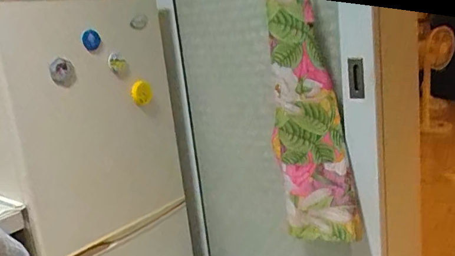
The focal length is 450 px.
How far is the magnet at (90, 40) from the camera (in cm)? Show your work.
Opposite edges: (91, 29), (91, 51)
Real span: about 6.3 cm
Span in the image = 51 - 29 = 22 px
Distance = focal length * real span / span in the image = 450 * 6.3 / 22 = 128.9 cm
